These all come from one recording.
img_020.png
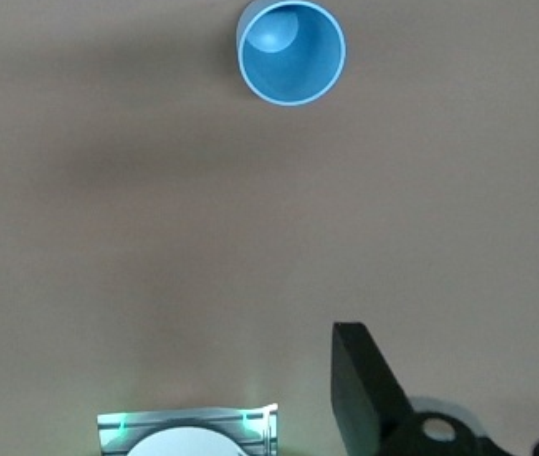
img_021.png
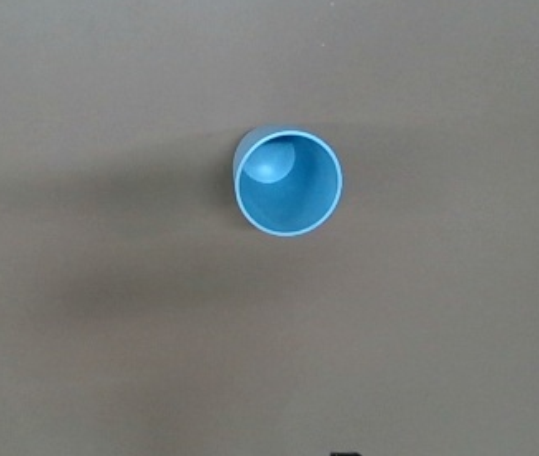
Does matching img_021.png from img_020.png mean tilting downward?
No
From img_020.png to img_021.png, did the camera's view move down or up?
Up
